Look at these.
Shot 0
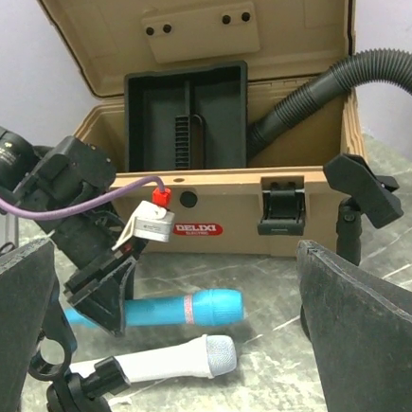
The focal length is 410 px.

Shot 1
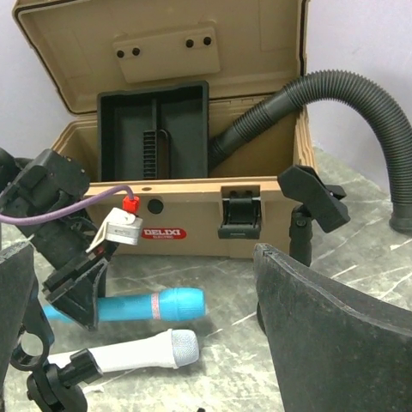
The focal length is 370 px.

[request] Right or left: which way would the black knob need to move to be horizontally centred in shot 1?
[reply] right
